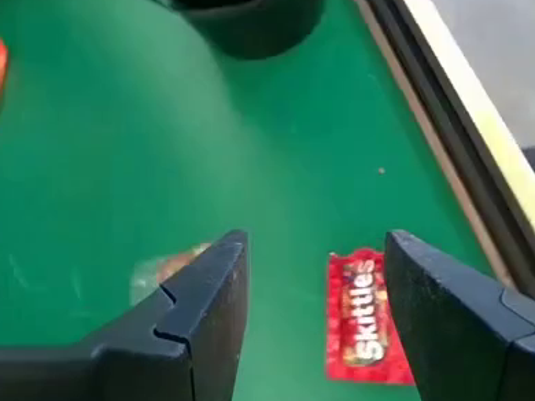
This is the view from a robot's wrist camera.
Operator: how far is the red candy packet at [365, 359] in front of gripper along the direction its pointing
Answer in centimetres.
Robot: 11.2 centimetres
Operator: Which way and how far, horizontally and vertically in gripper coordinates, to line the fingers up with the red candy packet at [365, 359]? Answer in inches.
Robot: 1.4 inches to the right, 5.3 inches down
